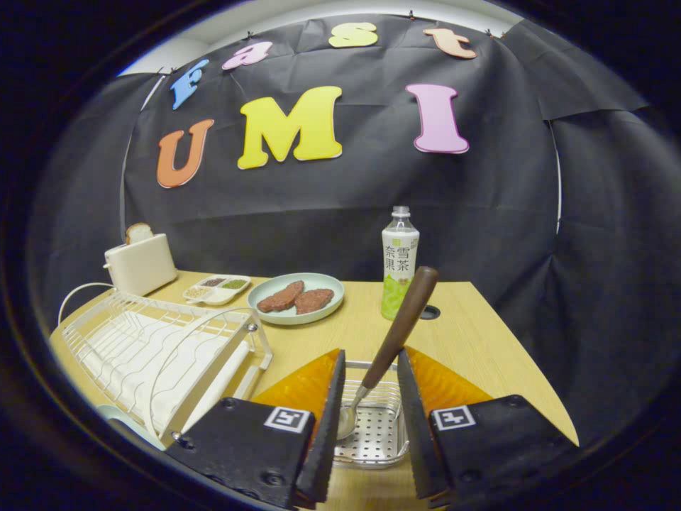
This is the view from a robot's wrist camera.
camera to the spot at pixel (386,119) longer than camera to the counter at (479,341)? yes
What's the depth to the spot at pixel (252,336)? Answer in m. 0.263 m or so.
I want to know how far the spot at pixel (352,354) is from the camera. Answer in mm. I'd estimate 291 mm.
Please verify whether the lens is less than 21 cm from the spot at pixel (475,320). no
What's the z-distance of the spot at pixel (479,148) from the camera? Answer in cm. About 48.5 cm from the camera.
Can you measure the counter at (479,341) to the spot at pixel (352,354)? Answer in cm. Roughly 20.3 cm.
